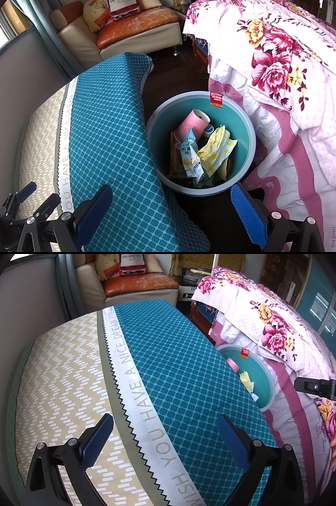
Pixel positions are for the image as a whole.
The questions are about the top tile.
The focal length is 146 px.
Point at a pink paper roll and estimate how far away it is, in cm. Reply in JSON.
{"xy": [193, 123], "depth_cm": 35.3}
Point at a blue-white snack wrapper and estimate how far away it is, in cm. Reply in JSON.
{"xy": [190, 157], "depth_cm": 31.3}
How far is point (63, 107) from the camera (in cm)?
35.2
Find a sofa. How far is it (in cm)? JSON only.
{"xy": [136, 22], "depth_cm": 78.5}
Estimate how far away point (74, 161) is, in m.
0.262
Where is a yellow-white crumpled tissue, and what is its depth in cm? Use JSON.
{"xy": [218, 149], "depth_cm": 32.4}
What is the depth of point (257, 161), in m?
0.460
